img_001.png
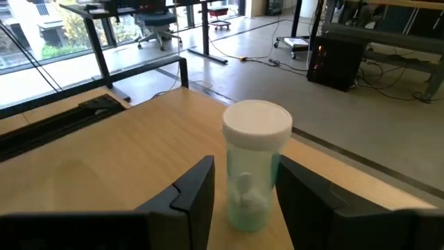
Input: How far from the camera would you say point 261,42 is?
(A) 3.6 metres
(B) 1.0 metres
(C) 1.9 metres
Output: A
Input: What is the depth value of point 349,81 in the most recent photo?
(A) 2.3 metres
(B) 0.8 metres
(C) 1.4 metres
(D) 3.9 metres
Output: A
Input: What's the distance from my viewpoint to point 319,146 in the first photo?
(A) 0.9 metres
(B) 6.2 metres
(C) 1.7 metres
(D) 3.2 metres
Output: C
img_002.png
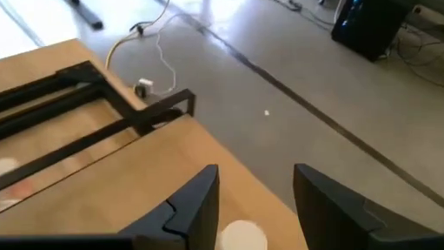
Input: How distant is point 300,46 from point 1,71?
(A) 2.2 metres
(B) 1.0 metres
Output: A
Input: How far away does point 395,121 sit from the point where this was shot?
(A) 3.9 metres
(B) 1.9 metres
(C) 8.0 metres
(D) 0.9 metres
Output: B
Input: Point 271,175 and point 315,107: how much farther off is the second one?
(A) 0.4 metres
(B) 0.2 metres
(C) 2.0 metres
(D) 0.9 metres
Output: A
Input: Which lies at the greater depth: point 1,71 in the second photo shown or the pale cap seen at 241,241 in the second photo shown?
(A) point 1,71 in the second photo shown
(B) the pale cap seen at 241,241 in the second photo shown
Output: A
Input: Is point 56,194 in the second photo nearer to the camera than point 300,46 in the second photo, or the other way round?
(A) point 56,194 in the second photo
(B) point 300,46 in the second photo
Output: A
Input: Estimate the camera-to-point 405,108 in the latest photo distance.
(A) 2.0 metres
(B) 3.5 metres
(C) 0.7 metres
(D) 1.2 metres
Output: A
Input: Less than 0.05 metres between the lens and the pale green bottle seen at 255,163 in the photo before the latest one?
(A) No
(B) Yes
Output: A
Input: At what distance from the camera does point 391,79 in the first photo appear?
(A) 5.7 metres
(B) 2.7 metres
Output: B
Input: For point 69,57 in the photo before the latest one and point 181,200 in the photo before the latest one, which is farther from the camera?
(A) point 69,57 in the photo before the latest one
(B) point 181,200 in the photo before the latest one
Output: A
